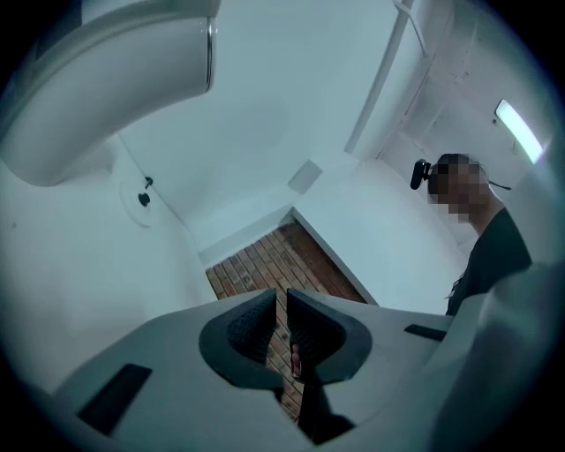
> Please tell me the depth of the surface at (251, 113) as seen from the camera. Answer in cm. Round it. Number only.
39
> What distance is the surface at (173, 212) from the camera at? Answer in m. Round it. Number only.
0.48
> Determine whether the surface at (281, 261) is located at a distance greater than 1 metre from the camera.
Nope
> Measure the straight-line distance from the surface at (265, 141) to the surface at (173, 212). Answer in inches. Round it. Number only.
20
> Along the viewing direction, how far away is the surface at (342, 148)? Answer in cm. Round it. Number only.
95
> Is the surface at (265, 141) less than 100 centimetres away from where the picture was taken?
Yep
